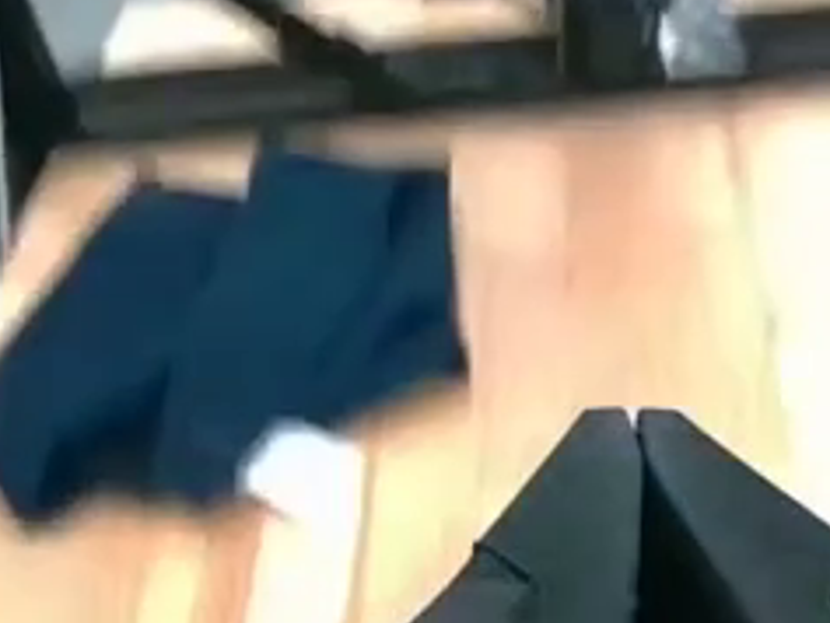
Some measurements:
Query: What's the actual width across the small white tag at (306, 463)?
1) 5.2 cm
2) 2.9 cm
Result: 1
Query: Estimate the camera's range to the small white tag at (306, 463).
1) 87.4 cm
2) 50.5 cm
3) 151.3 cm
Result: 2
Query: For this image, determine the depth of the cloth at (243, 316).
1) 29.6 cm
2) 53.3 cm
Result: 2
